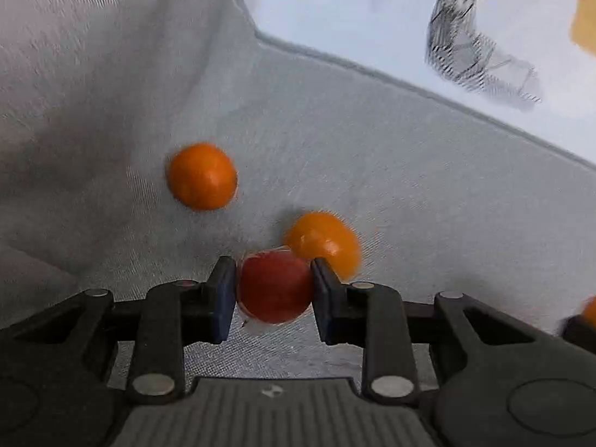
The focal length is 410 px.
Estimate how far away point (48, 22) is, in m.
0.115
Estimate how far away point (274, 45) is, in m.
0.294
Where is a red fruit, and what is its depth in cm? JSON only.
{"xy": [274, 290], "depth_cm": 13.5}
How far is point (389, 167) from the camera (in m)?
0.263
